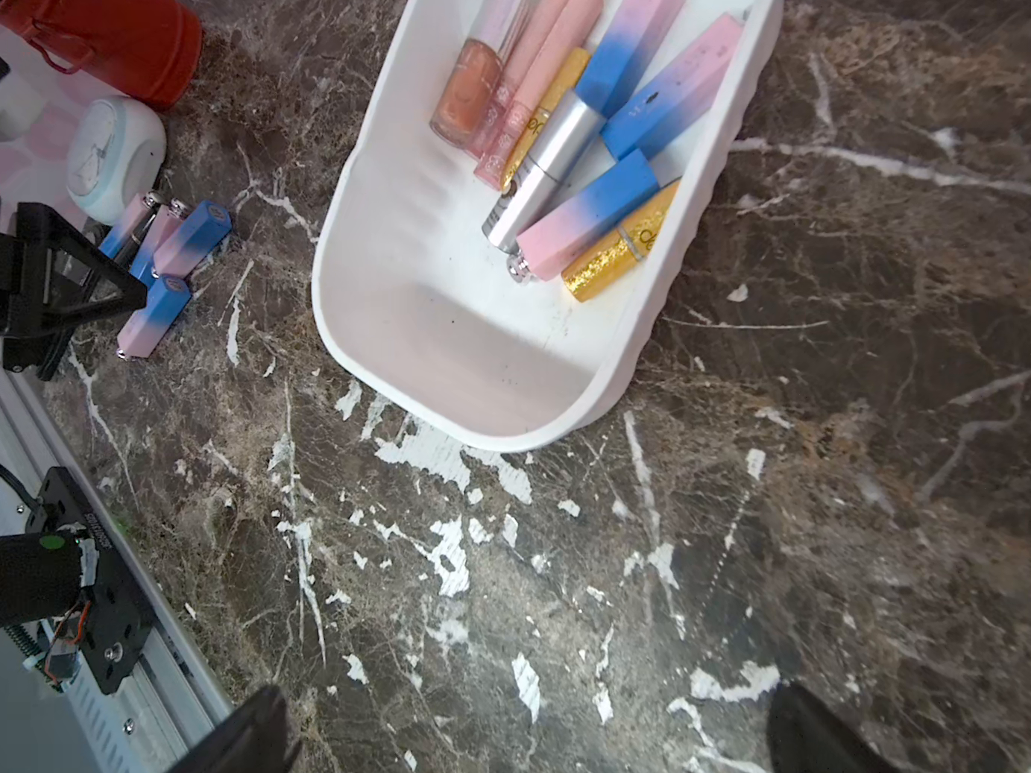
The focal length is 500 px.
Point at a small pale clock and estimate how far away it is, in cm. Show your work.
Location: (115, 153)
Opposite edges: (91, 218), (137, 101)
Size in pixels = sqrt((137 - 91)^2 + (218 - 101)^2) = 126 px
Actual size: about 10.2 cm
Depth = focal length * actual size / size in pixels = 500 * 10.2 / 126 = 40.5 cm
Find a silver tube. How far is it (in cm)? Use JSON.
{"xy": [550, 156], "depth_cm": 23.6}
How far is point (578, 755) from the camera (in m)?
0.228
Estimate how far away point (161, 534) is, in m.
0.388
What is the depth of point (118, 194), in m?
0.426
